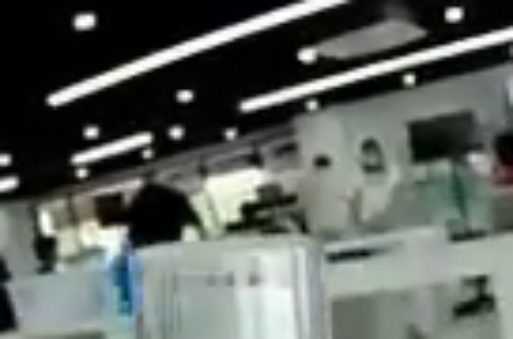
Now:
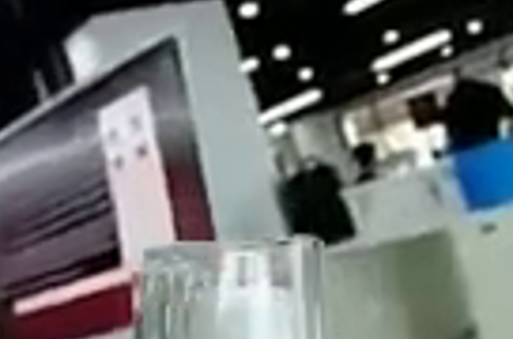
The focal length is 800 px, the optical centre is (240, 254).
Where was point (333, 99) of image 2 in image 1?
[30, 188]
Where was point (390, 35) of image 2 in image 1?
[91, 131]
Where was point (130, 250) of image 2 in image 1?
out of view
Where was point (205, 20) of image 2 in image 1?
out of view
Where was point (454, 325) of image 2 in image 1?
out of view
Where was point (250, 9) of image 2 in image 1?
out of view
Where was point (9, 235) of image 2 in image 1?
out of view
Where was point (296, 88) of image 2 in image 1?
out of view
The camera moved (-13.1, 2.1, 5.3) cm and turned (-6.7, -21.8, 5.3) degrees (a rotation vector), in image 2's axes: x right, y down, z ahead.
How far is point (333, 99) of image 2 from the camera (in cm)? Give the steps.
Match in image 1: (30, 188)
Lens distortion: too large to triangulate
Depth by eye ≈ 511.7 cm
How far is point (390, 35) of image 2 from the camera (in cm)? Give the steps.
Match in image 1: (91, 131)
Lens distortion: too large to triangulate
Depth by eye ≈ 512.3 cm
